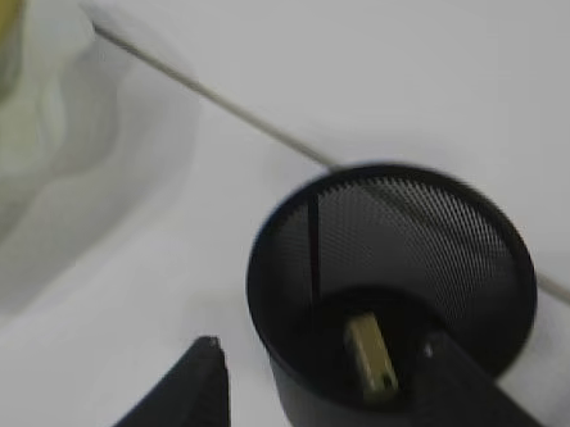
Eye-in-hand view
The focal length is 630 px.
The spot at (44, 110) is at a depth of 303 mm.
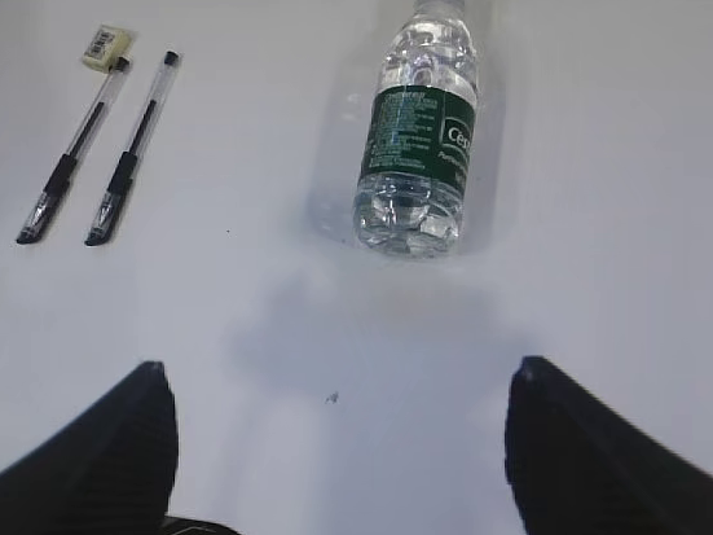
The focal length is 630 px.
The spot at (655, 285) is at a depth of 350 mm.
